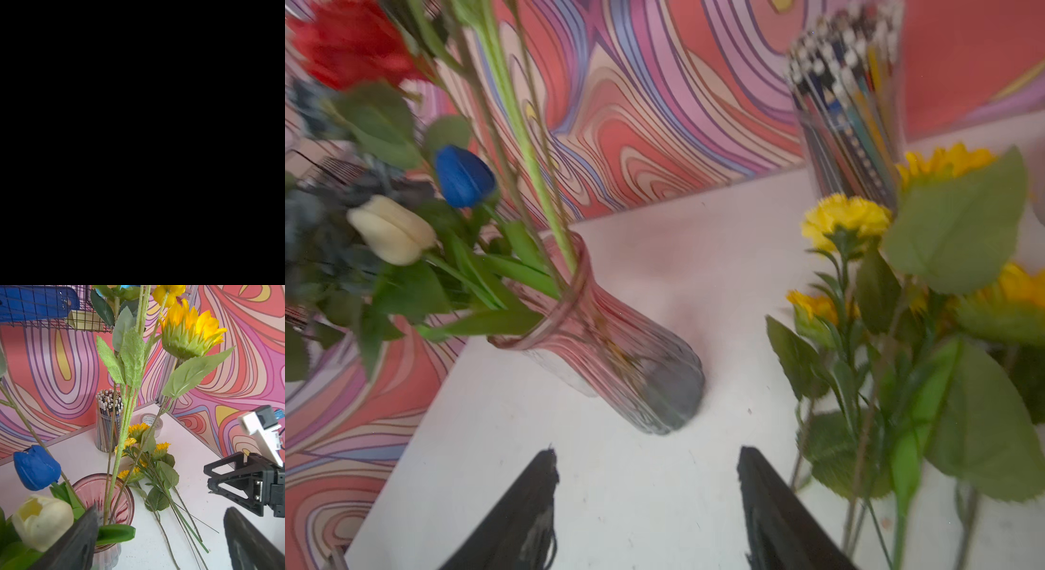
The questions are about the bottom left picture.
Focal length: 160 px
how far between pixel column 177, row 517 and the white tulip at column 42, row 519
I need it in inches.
About 16.1 in.
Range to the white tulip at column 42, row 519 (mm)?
About 120 mm.
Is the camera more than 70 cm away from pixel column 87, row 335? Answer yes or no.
No.
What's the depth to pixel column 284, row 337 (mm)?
About 425 mm.
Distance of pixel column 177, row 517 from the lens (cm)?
About 44.7 cm.
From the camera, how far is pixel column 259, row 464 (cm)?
About 22.5 cm.
